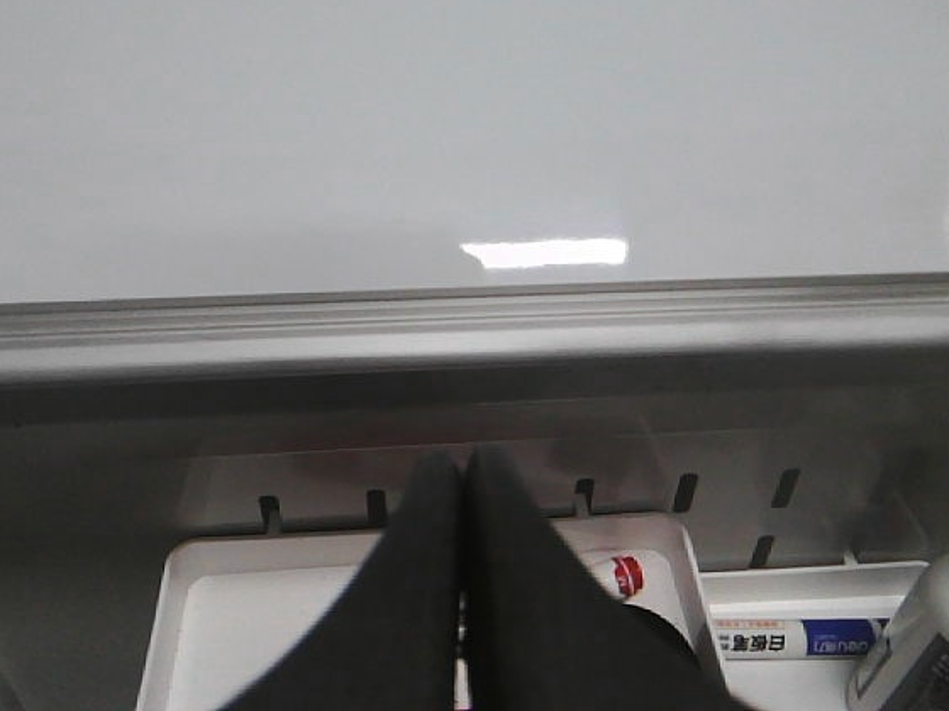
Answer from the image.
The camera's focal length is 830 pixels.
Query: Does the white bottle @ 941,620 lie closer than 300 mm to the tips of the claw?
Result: yes
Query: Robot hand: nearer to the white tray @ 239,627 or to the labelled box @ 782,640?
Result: the white tray
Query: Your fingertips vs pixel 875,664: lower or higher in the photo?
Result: higher
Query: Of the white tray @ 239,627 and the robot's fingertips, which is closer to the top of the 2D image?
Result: the robot's fingertips
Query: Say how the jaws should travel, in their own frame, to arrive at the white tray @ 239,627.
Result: 82 mm left / 156 mm down / 149 mm forward
